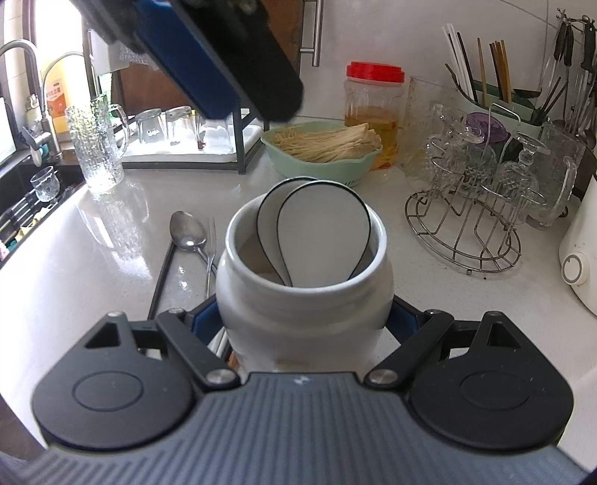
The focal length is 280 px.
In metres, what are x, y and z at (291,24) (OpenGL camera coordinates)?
(-0.020, 0.347, -0.365)

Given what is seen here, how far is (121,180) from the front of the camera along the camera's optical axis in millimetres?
420

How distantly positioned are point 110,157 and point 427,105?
54.8 centimetres

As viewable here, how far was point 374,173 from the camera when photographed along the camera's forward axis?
17.79 inches

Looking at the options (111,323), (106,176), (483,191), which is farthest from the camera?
(106,176)

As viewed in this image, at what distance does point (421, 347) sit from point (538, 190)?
0.373 metres

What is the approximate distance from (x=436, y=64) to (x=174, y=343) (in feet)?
1.771

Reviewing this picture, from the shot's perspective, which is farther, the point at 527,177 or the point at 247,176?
the point at 247,176

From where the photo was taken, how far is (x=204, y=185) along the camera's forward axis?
421mm

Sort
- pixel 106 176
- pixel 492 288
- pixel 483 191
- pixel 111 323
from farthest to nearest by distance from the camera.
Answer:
pixel 106 176 → pixel 483 191 → pixel 492 288 → pixel 111 323

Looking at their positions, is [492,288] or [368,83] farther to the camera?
[368,83]

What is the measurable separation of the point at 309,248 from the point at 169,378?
0.073 m

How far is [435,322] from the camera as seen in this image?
0.080 metres

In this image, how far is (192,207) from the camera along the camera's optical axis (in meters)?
0.373

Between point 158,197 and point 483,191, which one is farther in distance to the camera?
point 158,197

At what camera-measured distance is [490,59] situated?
0.350 metres

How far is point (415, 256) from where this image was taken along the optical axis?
30.6cm

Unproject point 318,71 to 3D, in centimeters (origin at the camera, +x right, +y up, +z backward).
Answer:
(2.8, 29.3, -43.9)

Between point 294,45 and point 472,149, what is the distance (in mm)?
319

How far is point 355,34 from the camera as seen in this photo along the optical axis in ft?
1.277

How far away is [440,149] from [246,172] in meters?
0.306

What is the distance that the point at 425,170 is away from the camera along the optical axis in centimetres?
43.2

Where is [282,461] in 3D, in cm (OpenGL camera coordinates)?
(-0.4, -3.9, -3.5)
